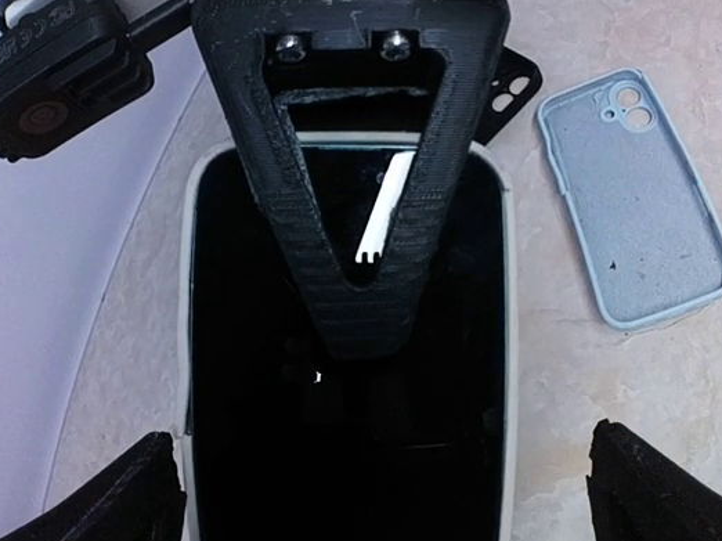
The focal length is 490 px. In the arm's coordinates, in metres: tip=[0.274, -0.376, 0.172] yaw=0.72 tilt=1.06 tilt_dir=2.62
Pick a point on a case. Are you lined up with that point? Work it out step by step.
Case: pixel (654, 245)
Spot straight below the gripper: (387, 461)
Error right in the picture ≈ 0.074 m
Error up in the picture ≈ 0.095 m
Picture right, in the arm's axes = (cos(yaw), sin(yaw)) = (cos(0.72), sin(0.72)) = (0.752, 0.659)
Picture up, in the arm's axes = (-sin(yaw), cos(yaw)) = (-0.659, 0.752)
Move = error right · picture right + error up · picture up = 0.074 · (0.752, 0.659) + 0.095 · (-0.659, 0.752) = (-0.007, 0.120) m
Goal = tip + move = (0.274, -0.376) + (-0.007, 0.120) = (0.267, -0.256) m
Length of the move = √((-0.007)² + 0.120²) = 0.120 m
Lined up (within 0.02 m)? 0.120 ≥ 0.02, so no
